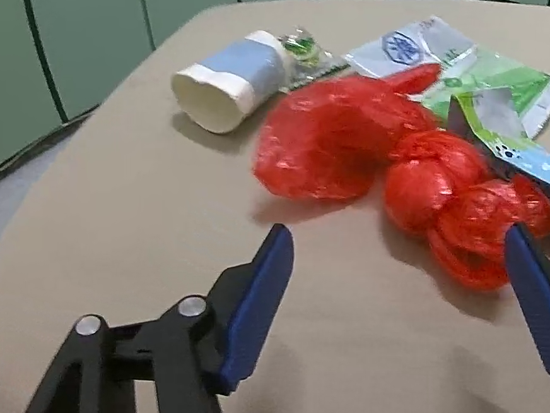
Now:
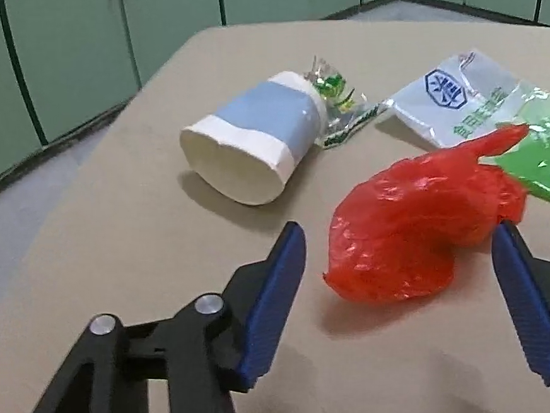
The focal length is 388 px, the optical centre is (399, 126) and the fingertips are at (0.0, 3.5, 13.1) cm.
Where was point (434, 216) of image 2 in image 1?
[343, 127]
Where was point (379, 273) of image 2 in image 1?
[298, 172]
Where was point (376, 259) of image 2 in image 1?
[296, 160]
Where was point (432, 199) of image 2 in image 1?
[339, 111]
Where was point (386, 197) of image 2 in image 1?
[299, 108]
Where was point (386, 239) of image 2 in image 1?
[304, 145]
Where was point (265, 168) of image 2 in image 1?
[229, 99]
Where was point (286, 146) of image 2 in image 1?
[248, 83]
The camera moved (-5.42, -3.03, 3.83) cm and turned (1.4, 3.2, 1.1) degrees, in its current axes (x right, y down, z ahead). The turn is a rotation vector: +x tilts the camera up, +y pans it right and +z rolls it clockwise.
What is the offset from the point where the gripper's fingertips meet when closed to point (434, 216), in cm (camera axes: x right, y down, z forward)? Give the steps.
Match in image 1: (343, 127)
Lens distortion: small
Without the rotation = (343, 127) rotated by (-1.4, -3.2, -1.1) degrees = (321, 138)
Shift in x = 321 − 434 = -113 px
Pixels from centre = 321 − 399 = -78 px
Depth = (focal length × move right − pixels from centre × move ahead) / shift = (388 × (-5.42) − (-78) × 3.83) / (-113) = (-2102.96 − (-298.74)) / (-113) = -1804.22 / (-113) = 16.0 cm
Right of the camera = (x − centre x) × depth / focal length = (434 − 399) × 16.0 / 388 = 1.4 cm
Down from the camera = (y − centre y) × depth / focal length = (216 − 126) × 16.0 / 388 = 3.7 cm
Offset = (right, down, depth) − fingertips = (1.4, 3.7, 16.0) − (0.0, 3.5, 13.1) = (1.4, 0.2, 2.9) cm
Is that point where the fingertips would close? no
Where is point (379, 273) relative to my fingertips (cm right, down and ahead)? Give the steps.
Match in image 1: (298, 172)
Lens distortion: small
Without the rotation = (298, 172) rotated by (-1.4, -3.2, -1.1) degrees = (275, 185)
Shift in x = 275 − 379 = -104 px
Pixels from centre = 275 − 399 = -124 px
Depth = (focal length × move right − pixels from centre × move ahead) / shift = (388 × (-5.42) − (-124) × 3.83) / (-104) = (-2102.96 − (-474.92)) / (-104) = -1628.04 / (-104) = 15.7 cm
Right of the camera ≈ -0.8 cm
Down from the camera ≈ 6.2 cm
Offset = (right, down, depth) − fingertips = (-0.8, 6.2, 15.7) − (0.0, 3.5, 13.1) = (-0.8, 2.7, 2.6) cm
Is that point where the fingertips would close? no
